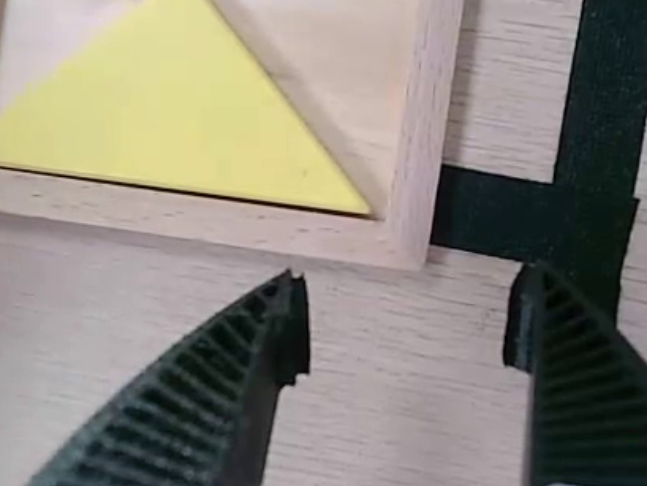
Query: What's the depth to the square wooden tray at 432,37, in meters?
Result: Close to 0.157 m.
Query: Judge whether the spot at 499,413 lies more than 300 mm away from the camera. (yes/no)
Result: No
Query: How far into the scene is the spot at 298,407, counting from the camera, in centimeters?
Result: 17.2 cm or so.
